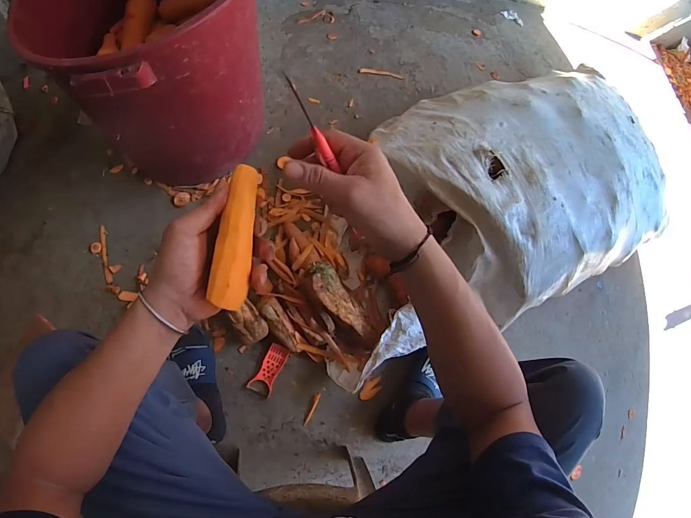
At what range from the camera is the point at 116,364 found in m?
0.274

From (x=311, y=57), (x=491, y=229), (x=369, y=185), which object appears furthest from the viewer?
(x=311, y=57)

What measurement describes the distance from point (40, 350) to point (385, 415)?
0.695 meters

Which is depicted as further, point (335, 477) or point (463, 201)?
point (335, 477)

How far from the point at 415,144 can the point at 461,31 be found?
713mm

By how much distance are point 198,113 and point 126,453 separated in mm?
497

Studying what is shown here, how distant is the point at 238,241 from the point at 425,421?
1.775 feet

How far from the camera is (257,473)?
0.732 metres

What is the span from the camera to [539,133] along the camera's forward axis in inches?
25.81

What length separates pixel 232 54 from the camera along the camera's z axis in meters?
0.485

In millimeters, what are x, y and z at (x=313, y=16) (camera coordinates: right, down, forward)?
(-52, -732, 990)

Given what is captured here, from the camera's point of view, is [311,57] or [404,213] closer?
[404,213]

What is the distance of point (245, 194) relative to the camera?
33.4cm

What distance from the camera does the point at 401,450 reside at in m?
0.808

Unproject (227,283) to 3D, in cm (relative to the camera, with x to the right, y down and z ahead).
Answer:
(-9.8, 2.0, 30.8)

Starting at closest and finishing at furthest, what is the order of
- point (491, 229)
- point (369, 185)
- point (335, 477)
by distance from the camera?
point (369, 185)
point (491, 229)
point (335, 477)

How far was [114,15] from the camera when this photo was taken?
62.9 centimetres

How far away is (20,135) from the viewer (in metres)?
0.779

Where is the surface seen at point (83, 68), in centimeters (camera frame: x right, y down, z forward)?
(-28.7, -22.6, 32.1)

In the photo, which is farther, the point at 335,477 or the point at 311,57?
the point at 311,57

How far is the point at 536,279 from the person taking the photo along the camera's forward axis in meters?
0.652

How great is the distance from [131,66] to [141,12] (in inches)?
15.92

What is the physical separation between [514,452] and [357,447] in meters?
0.567
